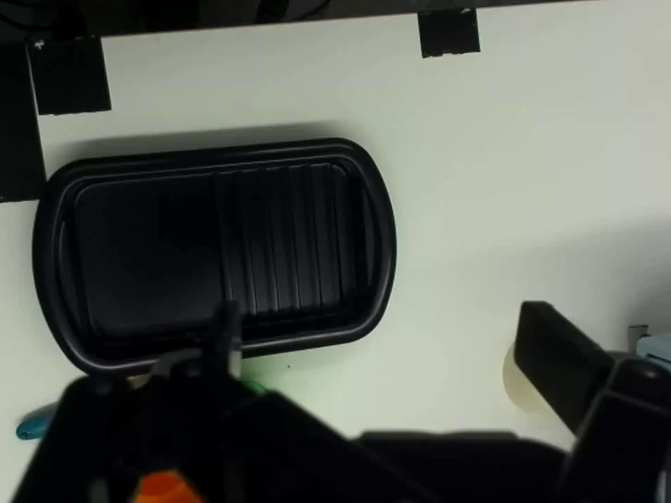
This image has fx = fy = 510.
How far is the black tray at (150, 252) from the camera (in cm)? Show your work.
Physical size ≈ 26.3 cm
Edge pixels: (33, 273), (395, 243)
Apparent size = √((395 - 33)² + (273 - 243)²) = 363 px
Distance from the camera = focal length × physical size / apparent size = 510 × 26.3 / 363 = 37.0 cm
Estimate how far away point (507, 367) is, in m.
0.446
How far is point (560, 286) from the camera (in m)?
0.448
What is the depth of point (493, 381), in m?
0.448
